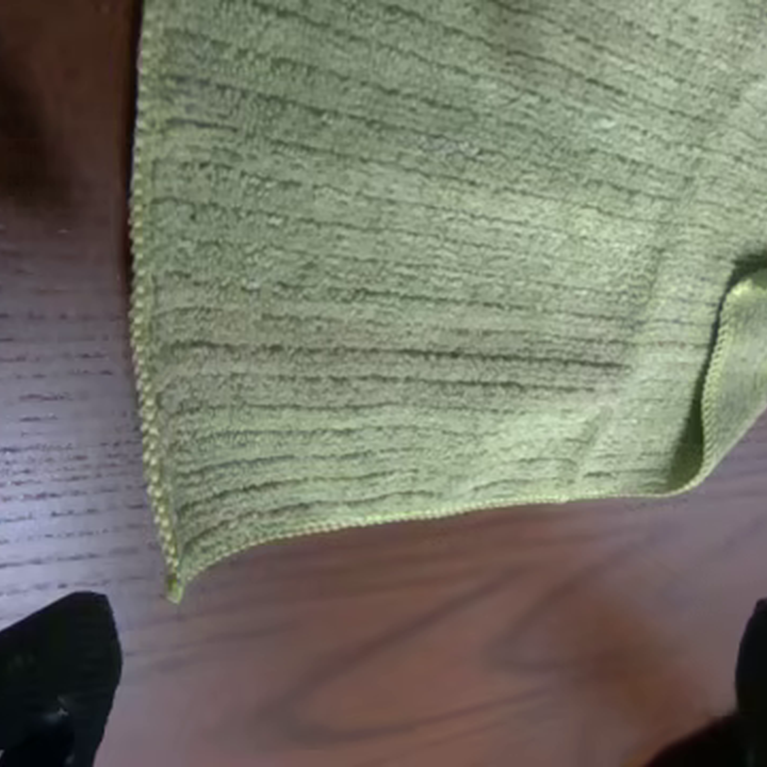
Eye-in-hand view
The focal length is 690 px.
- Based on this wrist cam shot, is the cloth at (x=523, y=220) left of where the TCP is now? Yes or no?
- No
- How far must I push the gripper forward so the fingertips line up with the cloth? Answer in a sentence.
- For the fingertips to be even with the cloth, the arm must advance 110 mm.
